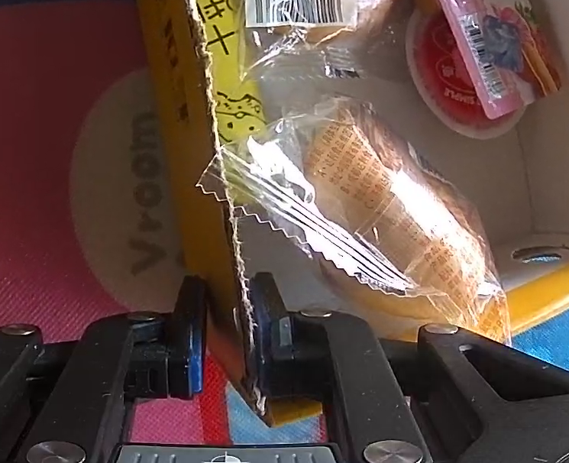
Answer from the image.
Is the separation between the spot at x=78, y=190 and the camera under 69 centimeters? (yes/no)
Yes
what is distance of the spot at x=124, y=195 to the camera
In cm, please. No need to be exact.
I'd estimate 36 centimeters.
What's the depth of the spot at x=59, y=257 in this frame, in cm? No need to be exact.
Estimated at 34 centimeters.
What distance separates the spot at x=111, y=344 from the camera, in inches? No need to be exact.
4 inches.
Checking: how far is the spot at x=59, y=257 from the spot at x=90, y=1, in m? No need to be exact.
That's roughly 0.17 meters.
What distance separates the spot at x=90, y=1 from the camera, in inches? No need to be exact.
That's 14 inches.
